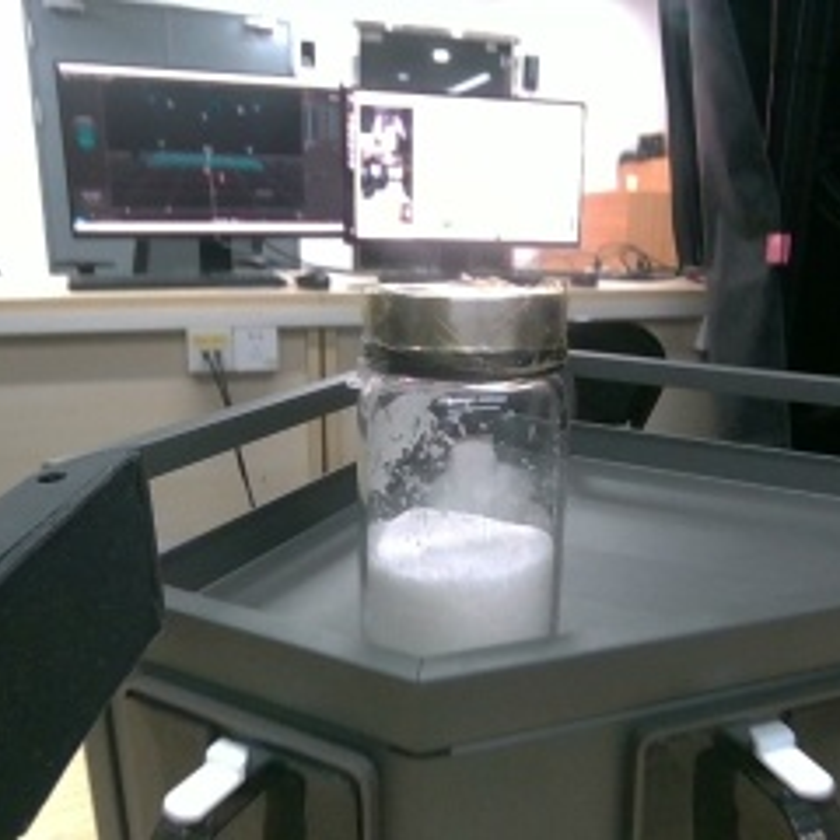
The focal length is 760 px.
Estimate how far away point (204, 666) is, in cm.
19.6
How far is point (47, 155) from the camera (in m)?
3.161
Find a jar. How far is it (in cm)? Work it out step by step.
Pixel: (460, 414)
Opposite edges: (358, 467), (565, 467)
Apparent size = 565 - 358 = 207 px
Real size ≈ 5.9 cm
Distance = focal length · real size / apparent size = 760 · 5.9 / 207 = 21.7 cm
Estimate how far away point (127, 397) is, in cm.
147.9
